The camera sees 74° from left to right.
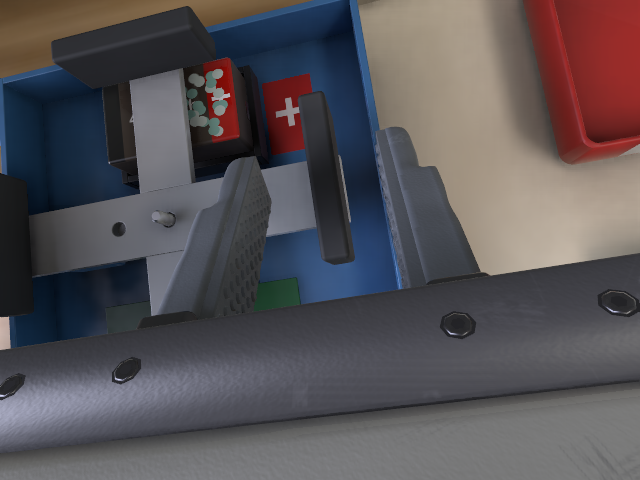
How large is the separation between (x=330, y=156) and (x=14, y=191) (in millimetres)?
164

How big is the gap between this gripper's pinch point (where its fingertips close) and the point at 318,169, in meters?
0.020

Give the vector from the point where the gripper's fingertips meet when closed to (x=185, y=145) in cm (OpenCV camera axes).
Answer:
(-6.7, -2.2, 6.2)

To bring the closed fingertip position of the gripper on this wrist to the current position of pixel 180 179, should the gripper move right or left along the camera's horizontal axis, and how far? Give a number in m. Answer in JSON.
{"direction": "left", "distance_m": 0.069}

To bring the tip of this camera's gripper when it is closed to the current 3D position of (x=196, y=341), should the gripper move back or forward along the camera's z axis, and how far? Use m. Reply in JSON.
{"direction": "back", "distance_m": 0.083}

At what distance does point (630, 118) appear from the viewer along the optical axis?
9.99 inches

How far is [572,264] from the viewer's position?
6.3 centimetres

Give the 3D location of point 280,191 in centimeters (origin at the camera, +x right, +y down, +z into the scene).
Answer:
(-1.9, -2.3, 20.2)

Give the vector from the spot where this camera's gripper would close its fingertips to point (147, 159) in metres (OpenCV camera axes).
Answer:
(-0.087, -0.015, 0.065)

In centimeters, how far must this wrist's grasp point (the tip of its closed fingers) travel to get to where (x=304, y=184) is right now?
5.1

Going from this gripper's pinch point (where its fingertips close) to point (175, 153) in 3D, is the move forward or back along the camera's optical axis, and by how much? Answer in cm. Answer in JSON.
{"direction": "forward", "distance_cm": 6.3}

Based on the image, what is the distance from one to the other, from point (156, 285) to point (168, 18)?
122 mm

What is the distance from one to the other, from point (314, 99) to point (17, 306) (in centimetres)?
17.2

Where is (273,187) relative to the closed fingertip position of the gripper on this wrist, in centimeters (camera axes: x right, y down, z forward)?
(-2.2, 0.0, 5.3)

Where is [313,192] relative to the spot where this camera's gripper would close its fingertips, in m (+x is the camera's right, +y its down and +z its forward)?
(-0.003, 0.006, 0.019)

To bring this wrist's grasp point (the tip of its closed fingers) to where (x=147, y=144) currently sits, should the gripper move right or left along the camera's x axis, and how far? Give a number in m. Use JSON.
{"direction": "left", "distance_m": 0.088}

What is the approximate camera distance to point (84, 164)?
0.274 metres

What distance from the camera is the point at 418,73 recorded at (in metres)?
0.281

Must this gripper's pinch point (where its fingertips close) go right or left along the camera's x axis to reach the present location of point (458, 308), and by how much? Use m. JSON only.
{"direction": "right", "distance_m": 0.020}

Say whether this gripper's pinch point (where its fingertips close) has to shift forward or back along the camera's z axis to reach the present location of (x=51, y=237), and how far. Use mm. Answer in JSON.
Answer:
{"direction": "forward", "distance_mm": 68}
